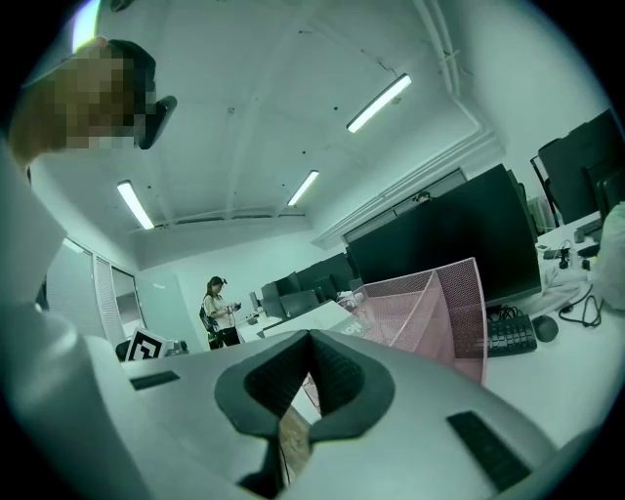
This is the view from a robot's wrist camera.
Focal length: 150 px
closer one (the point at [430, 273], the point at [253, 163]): point at [430, 273]
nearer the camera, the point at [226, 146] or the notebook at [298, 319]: notebook at [298, 319]
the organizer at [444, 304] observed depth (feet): 0.9
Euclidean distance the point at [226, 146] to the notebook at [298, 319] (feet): 8.8
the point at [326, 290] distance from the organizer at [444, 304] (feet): 3.3
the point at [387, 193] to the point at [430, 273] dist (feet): 9.8
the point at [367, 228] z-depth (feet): 11.9
